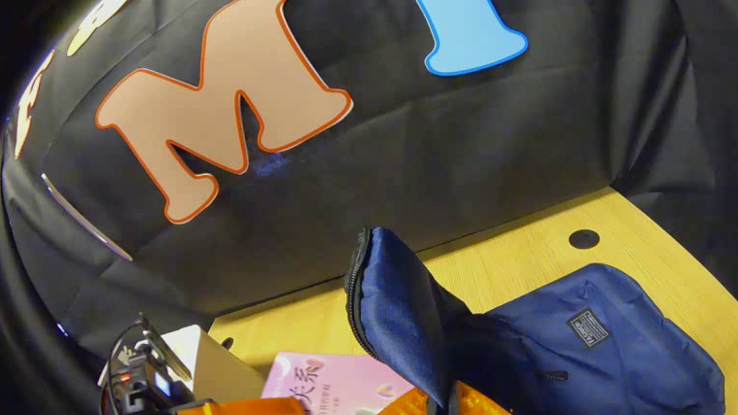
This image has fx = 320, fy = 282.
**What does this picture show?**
A dark blue zippered fabric bag and a pink item with hearts and Chinese characters lie on a wooden table, in front of a black cloth with large colourful letters.

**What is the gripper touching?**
It seems to be holding part of the dark blue zippered bag between its orange fingers.

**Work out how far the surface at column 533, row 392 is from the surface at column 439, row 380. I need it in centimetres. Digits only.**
18.8

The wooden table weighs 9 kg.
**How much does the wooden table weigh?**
9 kg

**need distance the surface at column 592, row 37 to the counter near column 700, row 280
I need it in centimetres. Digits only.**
42.7

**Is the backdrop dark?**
Yes, the cloth behind the table is black.

